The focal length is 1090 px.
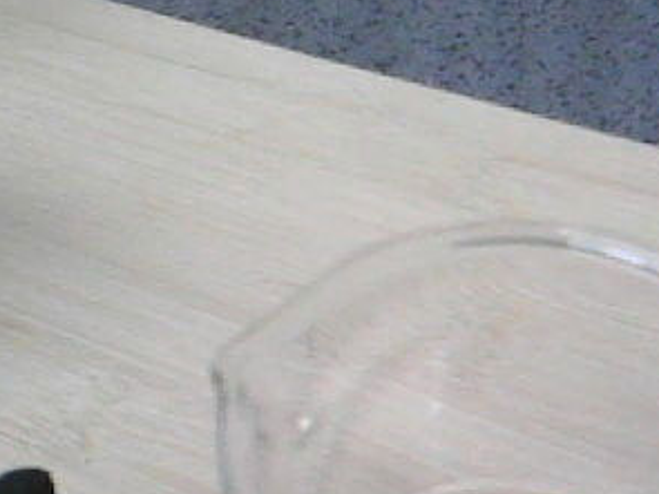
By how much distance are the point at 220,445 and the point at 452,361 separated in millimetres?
38

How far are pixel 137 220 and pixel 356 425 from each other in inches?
2.65

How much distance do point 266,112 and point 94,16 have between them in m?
0.062

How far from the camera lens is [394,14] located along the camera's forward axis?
30.3cm

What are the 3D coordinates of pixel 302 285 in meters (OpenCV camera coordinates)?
(-0.005, 0.007, 0.192)

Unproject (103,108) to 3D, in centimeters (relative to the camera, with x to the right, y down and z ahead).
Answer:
(-4.8, -2.9, 24.0)

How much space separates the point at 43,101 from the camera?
244mm

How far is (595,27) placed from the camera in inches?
11.48

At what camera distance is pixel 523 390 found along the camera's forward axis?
16.5cm

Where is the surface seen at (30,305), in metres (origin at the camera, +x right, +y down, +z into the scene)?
(-0.050, 0.010, 0.193)

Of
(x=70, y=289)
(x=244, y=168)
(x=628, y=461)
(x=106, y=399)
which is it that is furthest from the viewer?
(x=244, y=168)

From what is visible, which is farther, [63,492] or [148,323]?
[148,323]

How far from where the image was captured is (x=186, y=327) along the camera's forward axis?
0.610ft

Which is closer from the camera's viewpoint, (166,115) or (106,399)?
(106,399)

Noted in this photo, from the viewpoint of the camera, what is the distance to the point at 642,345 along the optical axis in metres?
0.168

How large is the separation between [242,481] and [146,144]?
0.094m

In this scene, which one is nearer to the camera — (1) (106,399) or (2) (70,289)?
(1) (106,399)

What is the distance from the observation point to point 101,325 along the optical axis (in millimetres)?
188

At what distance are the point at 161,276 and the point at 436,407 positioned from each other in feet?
0.191

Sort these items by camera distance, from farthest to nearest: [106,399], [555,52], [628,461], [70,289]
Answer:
1. [555,52]
2. [70,289]
3. [106,399]
4. [628,461]

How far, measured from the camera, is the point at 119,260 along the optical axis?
7.91 inches

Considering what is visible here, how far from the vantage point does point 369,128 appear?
0.228m

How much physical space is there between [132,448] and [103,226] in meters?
0.055
